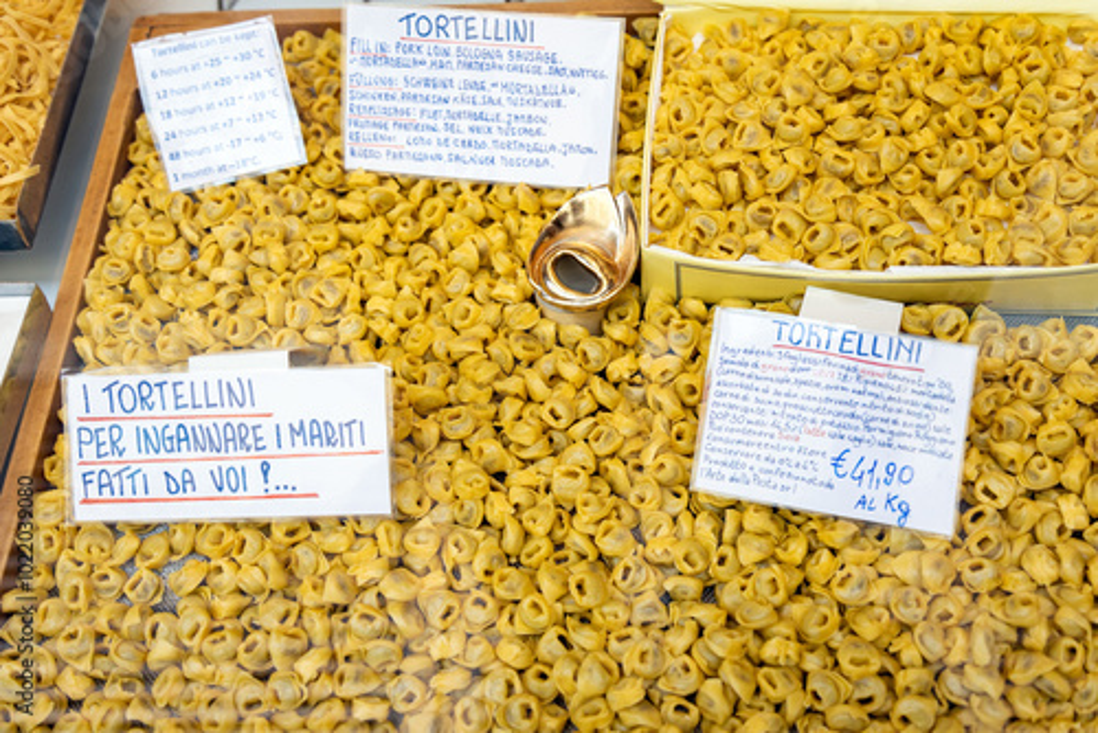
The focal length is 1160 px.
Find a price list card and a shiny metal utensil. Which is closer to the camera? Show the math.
Price list card: at (227, 446), depth ≈ 72.6 cm
Shiny metal utensil: at (585, 257), depth ≈ 80.2 cm
Comparison: 72.6 < 80.2
Closer to the camera: price list card
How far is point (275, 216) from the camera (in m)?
0.875
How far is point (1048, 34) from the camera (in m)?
0.849
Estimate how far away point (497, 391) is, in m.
0.800
